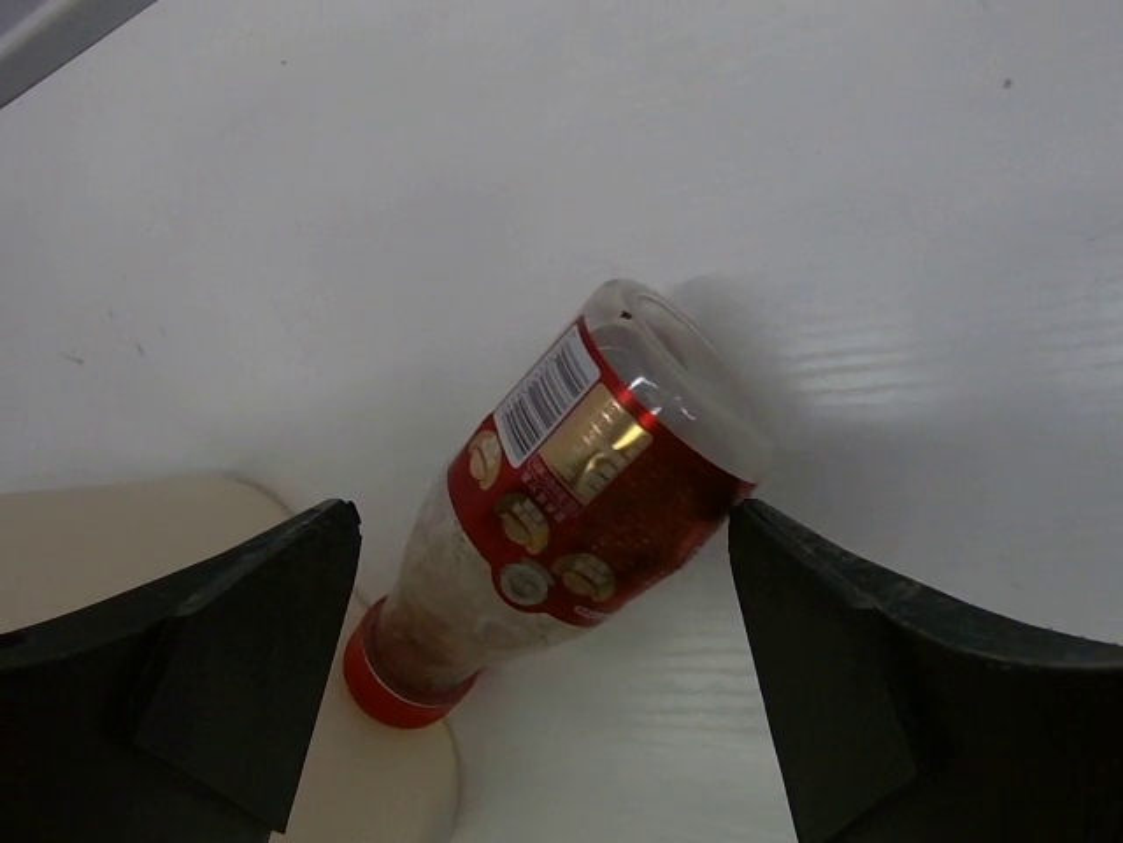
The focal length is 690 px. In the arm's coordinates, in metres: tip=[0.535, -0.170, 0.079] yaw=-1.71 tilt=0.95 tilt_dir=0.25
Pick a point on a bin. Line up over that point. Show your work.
Bin: pixel (106, 545)
Where the gripper would land: (539, 506)
Offset right in the picture ≈ -0.154 m
Offset up in the picture ≈ -0.021 m
Picture right, in the arm's axes = (cos(yaw), sin(yaw)) = (cos(-1.71), sin(-1.71)) = (-0.139, -0.990)
Picture up, in the arm's axes = (-sin(yaw), cos(yaw)) = (0.990, -0.139)
Move = offset right × picture right + offset up × picture up = -0.154 × (-0.139, -0.990) + (-0.021) × (0.990, -0.139) = (0.001, 0.155) m
Goal = tip + move = (0.535, -0.170) + (0.001, 0.155) = (0.536, -0.015) m
Distance to move = √(0.001² + 0.155²) = 0.155 m
Lined up already (within 0.02 m)? 0.155 ≥ 0.02, so no
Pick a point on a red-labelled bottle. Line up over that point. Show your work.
Red-labelled bottle: pixel (588, 483)
Where the gripper would land: (539, 506)
Offset right in the picture ≈ 0.012 m
Offset up in the picture ≈ 0.006 m
Picture right, in the arm's axes = (cos(yaw), sin(yaw)) = (cos(-1.71), sin(-1.71)) = (-0.139, -0.990)
Picture up, in the arm's axes = (-sin(yaw), cos(yaw)) = (0.990, -0.139)
Move = offset right × picture right + offset up × picture up = 0.012 × (-0.139, -0.990) + 0.006 × (0.990, -0.139) = (0.004, -0.013) m
Goal = tip + move = (0.535, -0.170) + (0.004, -0.013) = (0.539, -0.183) m
Distance to move = √(0.004² + (-0.013)²) = 0.014 m
Lined up already (within 0.02 m)? 0.014 < 0.02, so yes
